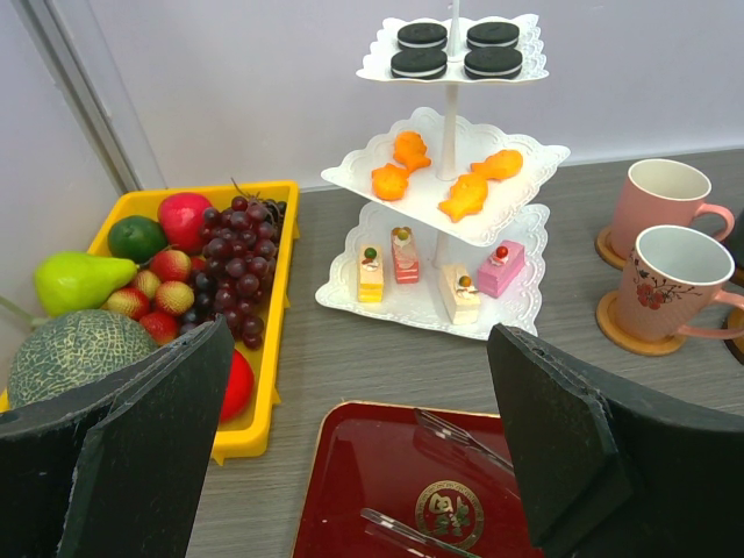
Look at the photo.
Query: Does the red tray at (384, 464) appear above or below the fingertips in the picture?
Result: below
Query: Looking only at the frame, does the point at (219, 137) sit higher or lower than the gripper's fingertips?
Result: higher
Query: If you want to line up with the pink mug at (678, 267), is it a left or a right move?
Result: right
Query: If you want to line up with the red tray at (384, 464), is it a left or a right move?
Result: right
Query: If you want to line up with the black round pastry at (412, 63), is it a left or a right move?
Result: right
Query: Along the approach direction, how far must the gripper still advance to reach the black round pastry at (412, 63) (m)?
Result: 0.286 m
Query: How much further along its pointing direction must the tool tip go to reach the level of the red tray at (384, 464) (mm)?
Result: 52 mm
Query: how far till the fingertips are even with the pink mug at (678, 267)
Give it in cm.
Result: 21.4 cm
